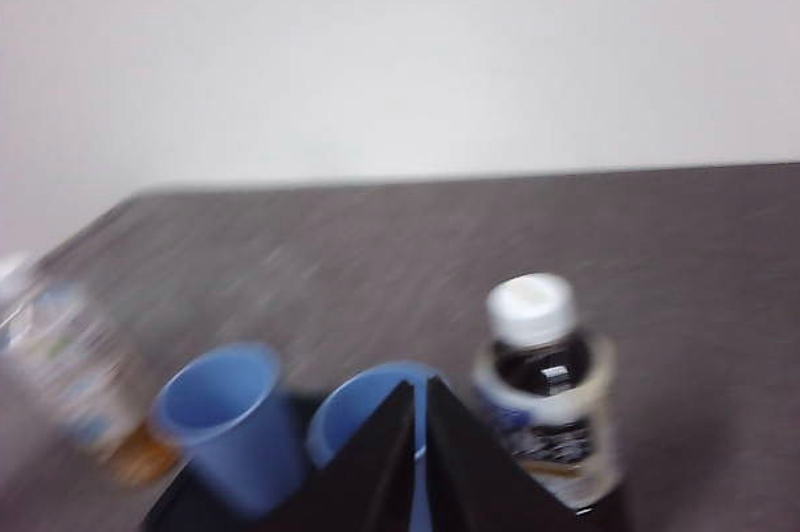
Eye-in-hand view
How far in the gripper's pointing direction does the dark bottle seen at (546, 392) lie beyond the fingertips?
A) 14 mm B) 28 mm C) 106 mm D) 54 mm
C
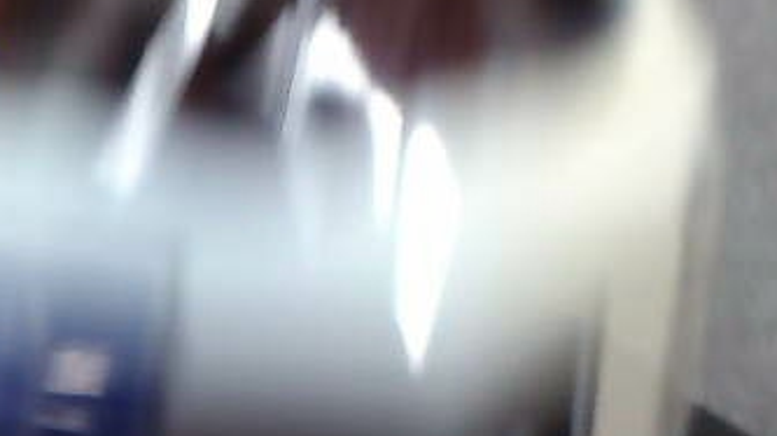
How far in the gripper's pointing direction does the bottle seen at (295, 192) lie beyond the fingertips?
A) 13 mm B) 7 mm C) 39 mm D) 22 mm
C
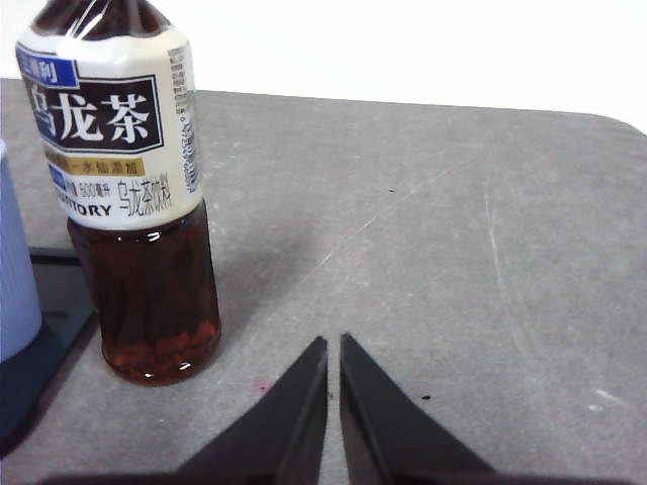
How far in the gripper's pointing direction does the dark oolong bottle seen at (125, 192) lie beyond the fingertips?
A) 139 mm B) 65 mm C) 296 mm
B
